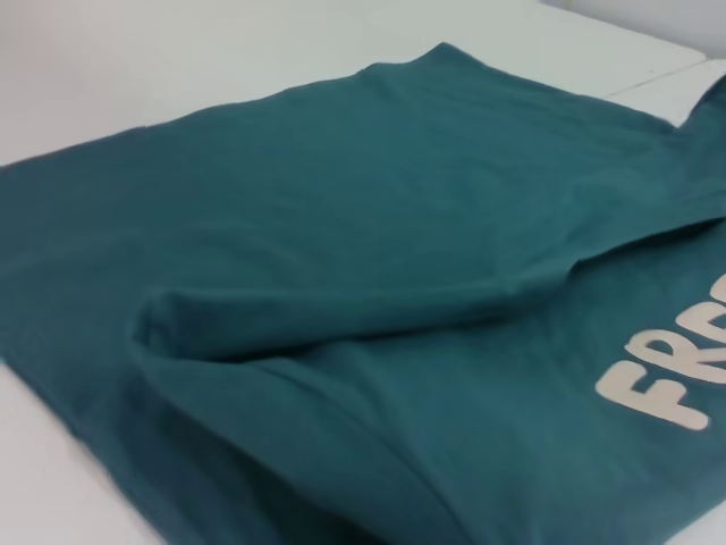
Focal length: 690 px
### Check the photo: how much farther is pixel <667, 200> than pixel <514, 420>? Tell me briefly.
Pixel <667, 200> is farther by 17.8cm.

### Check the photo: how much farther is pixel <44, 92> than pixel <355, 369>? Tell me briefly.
Pixel <44, 92> is farther by 25.0cm.

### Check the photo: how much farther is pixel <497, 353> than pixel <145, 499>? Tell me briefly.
Pixel <497, 353> is farther by 8.1cm.

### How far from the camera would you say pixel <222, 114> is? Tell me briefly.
54.2cm, roughly.

